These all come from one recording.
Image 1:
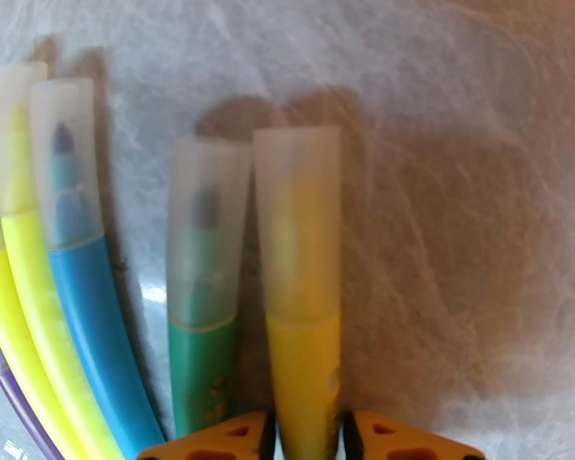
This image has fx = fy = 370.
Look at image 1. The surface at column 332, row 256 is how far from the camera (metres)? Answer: 0.066 meters
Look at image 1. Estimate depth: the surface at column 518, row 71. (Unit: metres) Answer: 0.061 meters
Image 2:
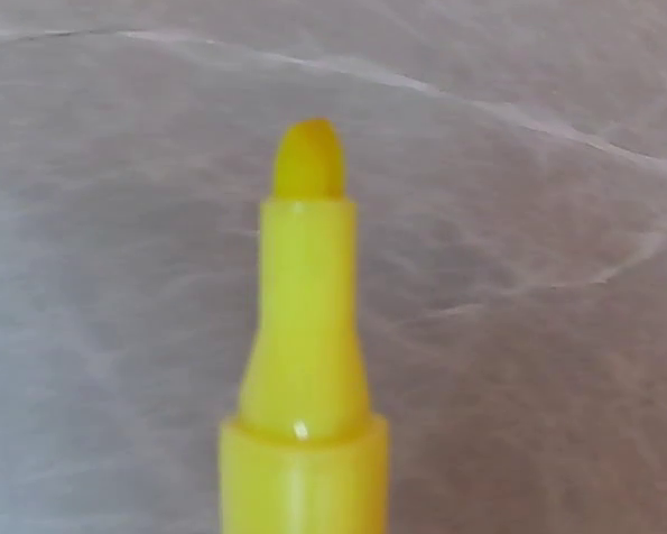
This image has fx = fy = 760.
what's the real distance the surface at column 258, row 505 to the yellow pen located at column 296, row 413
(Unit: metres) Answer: 0.009 meters
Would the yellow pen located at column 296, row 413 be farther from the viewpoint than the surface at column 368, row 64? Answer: No
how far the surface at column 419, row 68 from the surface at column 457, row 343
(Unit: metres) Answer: 0.076 meters
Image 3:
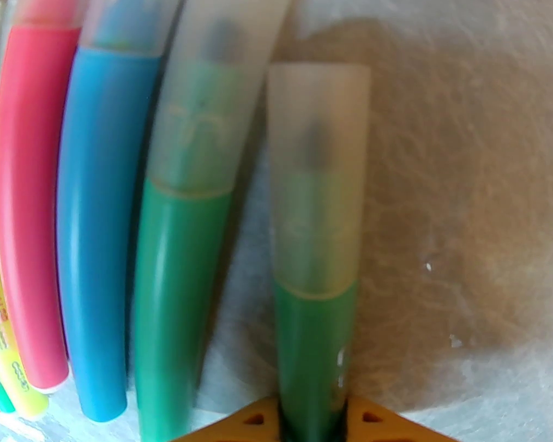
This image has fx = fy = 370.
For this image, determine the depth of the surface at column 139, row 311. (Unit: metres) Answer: 0.068 meters
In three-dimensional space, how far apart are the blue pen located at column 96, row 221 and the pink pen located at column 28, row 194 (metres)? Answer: 0.018 meters
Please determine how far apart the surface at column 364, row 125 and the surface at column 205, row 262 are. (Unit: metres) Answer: 0.035 meters
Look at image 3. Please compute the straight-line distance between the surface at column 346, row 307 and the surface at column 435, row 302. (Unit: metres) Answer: 0.025 meters
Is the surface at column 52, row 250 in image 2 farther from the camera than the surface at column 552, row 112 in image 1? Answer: Yes
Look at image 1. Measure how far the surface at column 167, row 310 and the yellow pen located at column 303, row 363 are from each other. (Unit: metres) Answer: 0.031 meters
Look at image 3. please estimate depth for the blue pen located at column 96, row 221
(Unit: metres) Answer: 0.058 meters
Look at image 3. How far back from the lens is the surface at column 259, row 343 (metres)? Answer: 0.081 meters
